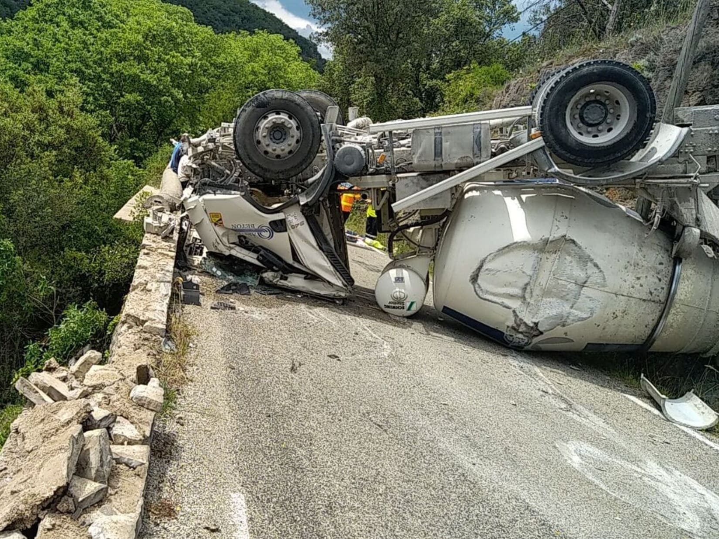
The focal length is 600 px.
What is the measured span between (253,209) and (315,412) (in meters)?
3.42

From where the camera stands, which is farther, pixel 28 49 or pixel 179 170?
pixel 28 49

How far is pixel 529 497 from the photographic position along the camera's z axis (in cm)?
335

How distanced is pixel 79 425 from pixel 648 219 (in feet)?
18.6

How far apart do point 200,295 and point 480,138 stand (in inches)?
136

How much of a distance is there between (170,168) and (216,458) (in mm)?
7804

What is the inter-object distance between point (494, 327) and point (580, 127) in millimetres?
2148

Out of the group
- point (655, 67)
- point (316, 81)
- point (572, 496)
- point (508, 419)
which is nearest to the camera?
point (572, 496)

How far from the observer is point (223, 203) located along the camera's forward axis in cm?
696

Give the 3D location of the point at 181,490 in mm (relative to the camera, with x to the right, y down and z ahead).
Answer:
(-887, 1101, 2963)

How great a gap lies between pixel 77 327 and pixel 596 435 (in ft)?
19.2

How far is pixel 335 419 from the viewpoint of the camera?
4023mm

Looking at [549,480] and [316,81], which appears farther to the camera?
[316,81]

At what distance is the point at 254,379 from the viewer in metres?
4.54

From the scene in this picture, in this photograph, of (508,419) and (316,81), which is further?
(316,81)

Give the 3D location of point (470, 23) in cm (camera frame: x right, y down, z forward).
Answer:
(535, -1190, 2881)

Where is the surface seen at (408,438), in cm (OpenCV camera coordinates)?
(32, 111, 390)

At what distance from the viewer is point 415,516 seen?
3.02 m

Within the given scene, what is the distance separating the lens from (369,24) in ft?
82.4

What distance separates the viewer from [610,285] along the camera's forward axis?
5.82 metres

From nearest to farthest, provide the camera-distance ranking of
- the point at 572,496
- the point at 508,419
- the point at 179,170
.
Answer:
the point at 572,496
the point at 508,419
the point at 179,170

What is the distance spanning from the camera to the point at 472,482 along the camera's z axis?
343 cm

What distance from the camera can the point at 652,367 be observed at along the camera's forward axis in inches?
260
